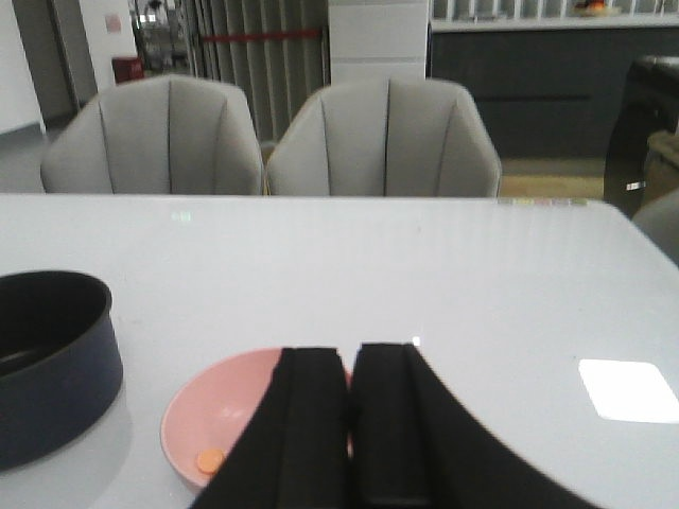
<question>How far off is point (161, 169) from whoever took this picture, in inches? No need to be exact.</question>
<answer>about 47 inches</answer>
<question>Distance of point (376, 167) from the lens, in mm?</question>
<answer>about 1141 millimetres</answer>
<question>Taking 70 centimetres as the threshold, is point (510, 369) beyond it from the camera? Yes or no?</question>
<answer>no</answer>
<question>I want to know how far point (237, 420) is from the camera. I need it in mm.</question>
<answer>about 410 millimetres</answer>
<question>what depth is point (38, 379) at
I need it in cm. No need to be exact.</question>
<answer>about 37 centimetres</answer>
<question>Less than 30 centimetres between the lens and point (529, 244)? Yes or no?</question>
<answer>no</answer>
